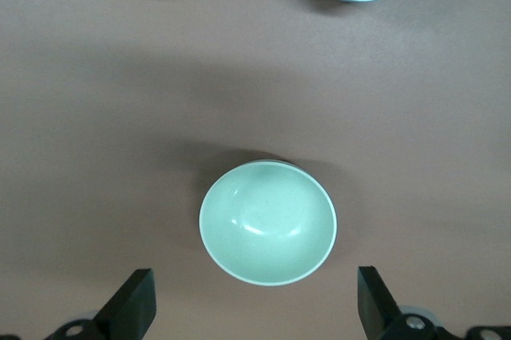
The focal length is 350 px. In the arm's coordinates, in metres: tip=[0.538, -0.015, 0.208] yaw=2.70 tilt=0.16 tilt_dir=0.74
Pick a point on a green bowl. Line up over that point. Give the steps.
Green bowl: at (269, 222)
Going straight down, the gripper lands at: (276, 165)
Error right in the picture ≈ -0.012 m
Error up in the picture ≈ -0.082 m
Picture right, in the arm's axes = (cos(yaw), sin(yaw)) = (cos(2.70), sin(2.70)) = (-0.904, 0.427)
Picture up, in the arm's axes = (-sin(yaw), cos(yaw)) = (-0.427, -0.904)
Move = error right · picture right + error up · picture up = -0.012 · (-0.904, 0.427) + (-0.082) · (-0.427, -0.904) = (0.046, 0.069) m
Goal = tip + move = (0.538, -0.015) + (0.046, 0.069) = (0.584, 0.054) m
Length of the move = √(0.046² + 0.069²) = 0.083 m
Lined up before moving (within 0.02 m)? 0.083 ≥ 0.02, so no
